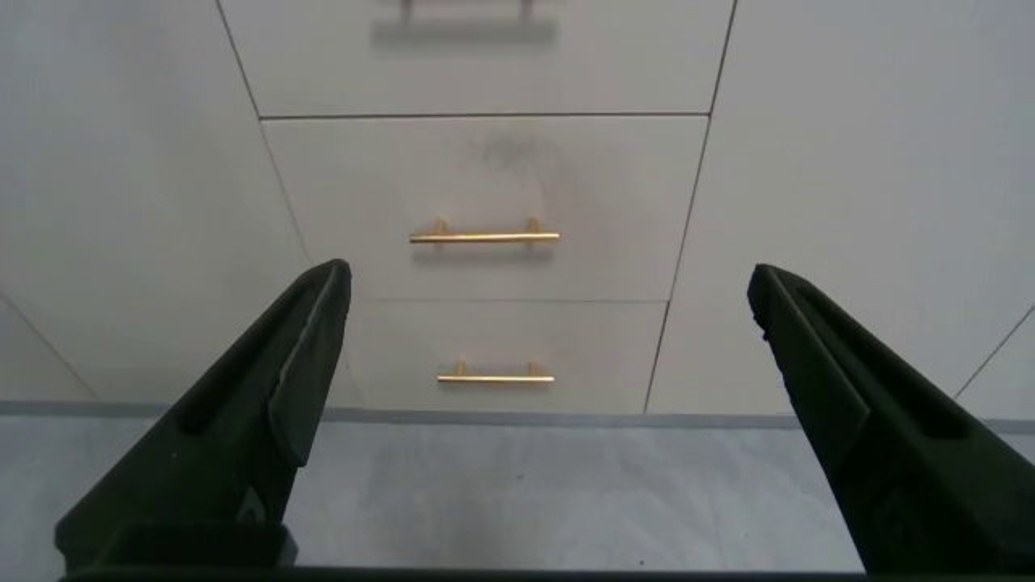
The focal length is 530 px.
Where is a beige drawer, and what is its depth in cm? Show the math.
Pixel: (576, 55)
Endpoints: (241, 58), (720, 58)
Size in the image = 720 - 241 = 479 px
Real size ~ 41.9 cm
Depth = focal length * real size / size in the image = 530 * 41.9 / 479 = 46.4 cm
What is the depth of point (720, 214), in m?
0.573
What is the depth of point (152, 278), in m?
0.651
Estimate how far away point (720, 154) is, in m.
0.524
